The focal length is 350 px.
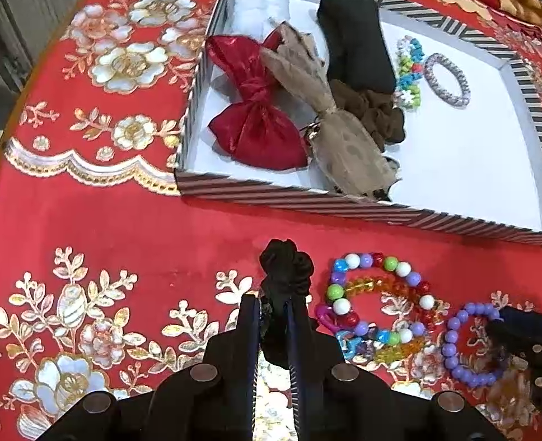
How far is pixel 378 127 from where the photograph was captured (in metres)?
0.227

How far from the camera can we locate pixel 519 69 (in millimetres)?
291

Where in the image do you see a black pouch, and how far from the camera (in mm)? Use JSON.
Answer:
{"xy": [356, 44], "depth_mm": 241}

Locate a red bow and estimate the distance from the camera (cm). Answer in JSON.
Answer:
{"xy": [257, 105], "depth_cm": 21.4}

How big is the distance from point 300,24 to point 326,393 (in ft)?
0.972

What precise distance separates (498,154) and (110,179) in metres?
0.328

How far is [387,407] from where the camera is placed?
66mm

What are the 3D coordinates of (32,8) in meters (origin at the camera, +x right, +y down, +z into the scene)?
(-0.718, -0.644, 0.704)

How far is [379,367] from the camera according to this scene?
0.639 feet

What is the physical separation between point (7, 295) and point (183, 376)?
168 mm

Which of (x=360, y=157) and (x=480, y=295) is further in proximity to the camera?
(x=480, y=295)

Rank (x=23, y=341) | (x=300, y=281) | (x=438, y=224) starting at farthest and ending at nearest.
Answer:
(x=438, y=224), (x=23, y=341), (x=300, y=281)

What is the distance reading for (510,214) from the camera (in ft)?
0.830

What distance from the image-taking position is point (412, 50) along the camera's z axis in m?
0.283

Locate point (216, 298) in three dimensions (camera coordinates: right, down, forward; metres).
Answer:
(-0.031, 0.045, 0.194)

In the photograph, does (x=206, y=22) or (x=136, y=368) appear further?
(x=206, y=22)

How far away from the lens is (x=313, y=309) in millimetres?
201

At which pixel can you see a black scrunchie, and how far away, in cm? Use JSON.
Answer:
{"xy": [286, 269], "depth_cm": 13.0}

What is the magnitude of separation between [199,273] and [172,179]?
0.062 meters

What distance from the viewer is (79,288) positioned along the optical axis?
180 mm
